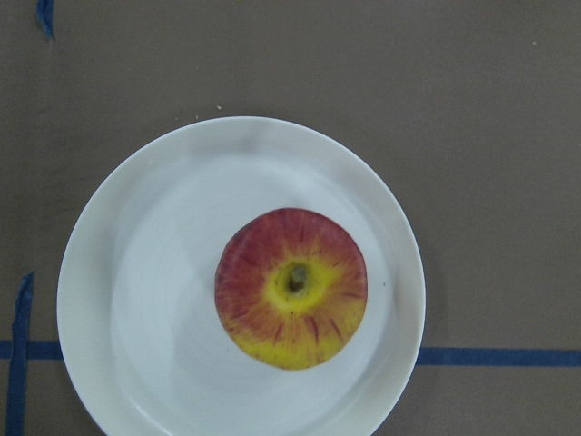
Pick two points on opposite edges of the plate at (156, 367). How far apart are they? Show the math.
Real size ~ 18.7 cm
Edge pixels: (59, 276), (422, 276)
Size in pixels = 422 - 59 = 363 px
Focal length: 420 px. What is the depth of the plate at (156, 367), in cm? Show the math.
Distance = focal length * real size / size in pixels = 420 * 18.7 / 363 = 21.6 cm
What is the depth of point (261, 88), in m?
0.239
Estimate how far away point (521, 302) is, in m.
0.237
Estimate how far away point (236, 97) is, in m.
0.238
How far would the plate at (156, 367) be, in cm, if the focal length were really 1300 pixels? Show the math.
Distance = focal length * real size / size in pixels = 1300 * 18.7 / 363 = 67.0 cm
